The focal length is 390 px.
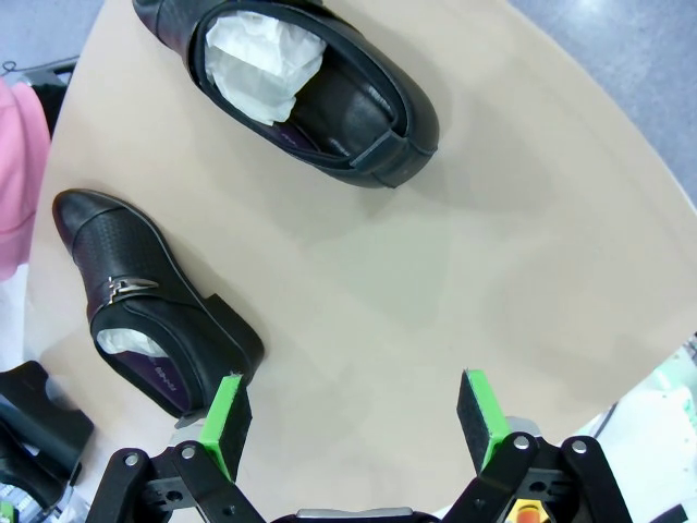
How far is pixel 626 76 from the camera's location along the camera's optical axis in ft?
2.593

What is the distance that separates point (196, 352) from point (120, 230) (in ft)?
0.425

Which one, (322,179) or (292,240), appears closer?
(322,179)

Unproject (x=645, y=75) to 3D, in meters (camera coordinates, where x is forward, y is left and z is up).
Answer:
(0.769, -0.811, 0.532)

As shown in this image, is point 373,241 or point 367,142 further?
point 373,241

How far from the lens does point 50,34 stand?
1.192 m

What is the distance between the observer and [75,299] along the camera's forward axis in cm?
40.8

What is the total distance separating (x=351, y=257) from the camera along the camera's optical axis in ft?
0.956

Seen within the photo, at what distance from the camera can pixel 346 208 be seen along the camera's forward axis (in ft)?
0.913

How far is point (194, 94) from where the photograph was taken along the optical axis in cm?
27.4

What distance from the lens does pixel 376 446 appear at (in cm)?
35.9

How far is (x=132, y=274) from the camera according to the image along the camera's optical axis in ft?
0.929

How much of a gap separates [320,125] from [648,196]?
0.227 meters

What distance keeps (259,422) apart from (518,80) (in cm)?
38.6

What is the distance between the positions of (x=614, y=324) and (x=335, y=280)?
0.221 m

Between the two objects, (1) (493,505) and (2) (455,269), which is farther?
(2) (455,269)

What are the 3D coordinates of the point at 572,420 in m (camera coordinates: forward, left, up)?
(0.293, -0.197, -0.132)

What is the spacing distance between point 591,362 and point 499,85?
0.724 ft

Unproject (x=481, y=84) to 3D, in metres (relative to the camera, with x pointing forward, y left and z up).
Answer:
(0.223, -0.084, 0.118)

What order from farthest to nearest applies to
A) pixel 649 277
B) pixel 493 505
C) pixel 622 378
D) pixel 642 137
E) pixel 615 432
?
pixel 615 432 > pixel 622 378 > pixel 649 277 > pixel 642 137 > pixel 493 505

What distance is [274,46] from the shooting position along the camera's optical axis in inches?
6.93

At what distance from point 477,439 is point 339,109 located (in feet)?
0.623

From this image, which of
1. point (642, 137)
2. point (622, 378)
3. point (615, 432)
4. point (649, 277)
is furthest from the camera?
point (615, 432)
